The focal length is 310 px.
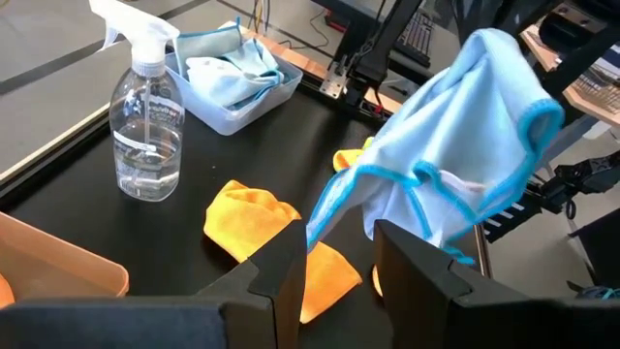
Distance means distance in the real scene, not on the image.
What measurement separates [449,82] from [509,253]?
2.37 meters

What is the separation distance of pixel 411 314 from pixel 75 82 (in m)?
2.12

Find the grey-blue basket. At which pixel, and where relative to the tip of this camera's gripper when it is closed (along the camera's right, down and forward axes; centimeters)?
[237,92], offset (-15.1, -17.8, 47.9)

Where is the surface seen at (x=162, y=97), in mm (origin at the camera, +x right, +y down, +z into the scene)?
(-173, -92, 359)

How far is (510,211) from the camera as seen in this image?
0.88 metres

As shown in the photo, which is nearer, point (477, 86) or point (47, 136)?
point (477, 86)

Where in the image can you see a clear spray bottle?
(145, 126)

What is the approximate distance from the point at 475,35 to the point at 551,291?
98.11 inches

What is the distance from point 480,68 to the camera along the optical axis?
202 mm

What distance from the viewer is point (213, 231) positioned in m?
0.43

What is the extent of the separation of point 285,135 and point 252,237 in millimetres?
280

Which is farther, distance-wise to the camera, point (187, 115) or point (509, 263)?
point (509, 263)

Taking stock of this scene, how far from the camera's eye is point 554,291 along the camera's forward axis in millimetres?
2053

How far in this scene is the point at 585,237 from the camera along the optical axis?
2.47 m

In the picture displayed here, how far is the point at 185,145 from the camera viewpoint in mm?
549

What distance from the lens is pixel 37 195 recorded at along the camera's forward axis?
408 millimetres

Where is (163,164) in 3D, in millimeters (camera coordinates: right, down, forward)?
(-198, -18, 415)

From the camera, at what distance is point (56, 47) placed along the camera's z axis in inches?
70.76

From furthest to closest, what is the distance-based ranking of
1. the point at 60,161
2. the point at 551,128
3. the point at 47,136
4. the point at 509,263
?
1. the point at 509,263
2. the point at 47,136
3. the point at 60,161
4. the point at 551,128
